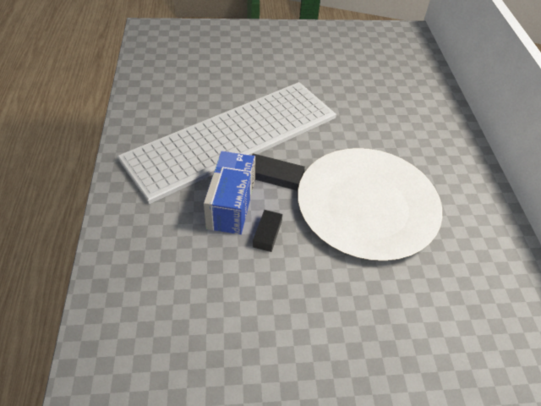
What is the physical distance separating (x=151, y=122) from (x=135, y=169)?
0.15m

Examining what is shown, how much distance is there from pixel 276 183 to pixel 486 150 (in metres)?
0.45

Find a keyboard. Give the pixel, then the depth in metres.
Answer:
(223, 132), 0.955 metres

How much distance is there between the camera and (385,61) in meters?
1.17

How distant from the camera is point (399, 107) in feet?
3.47

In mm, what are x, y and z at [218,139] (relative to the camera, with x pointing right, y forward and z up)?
(-102, 941, 124)

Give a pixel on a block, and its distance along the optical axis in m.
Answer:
[267, 230], 0.802 m

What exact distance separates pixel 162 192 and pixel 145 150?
0.11 m

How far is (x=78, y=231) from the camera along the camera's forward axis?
1.85m

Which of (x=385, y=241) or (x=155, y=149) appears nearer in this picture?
(x=385, y=241)

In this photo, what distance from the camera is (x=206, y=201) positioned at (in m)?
0.77

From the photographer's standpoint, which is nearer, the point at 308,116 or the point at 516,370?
the point at 516,370

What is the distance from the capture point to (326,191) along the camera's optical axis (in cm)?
88.3

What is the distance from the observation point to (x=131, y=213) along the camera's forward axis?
0.84 m

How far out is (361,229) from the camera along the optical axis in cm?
83.3

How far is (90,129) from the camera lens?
221.5cm

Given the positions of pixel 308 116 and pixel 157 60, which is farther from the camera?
pixel 157 60

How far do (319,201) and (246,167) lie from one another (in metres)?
0.15

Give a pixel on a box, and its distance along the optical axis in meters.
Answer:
(230, 193), 0.783 meters

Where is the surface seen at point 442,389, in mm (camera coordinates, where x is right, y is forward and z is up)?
(241, 667, -261)
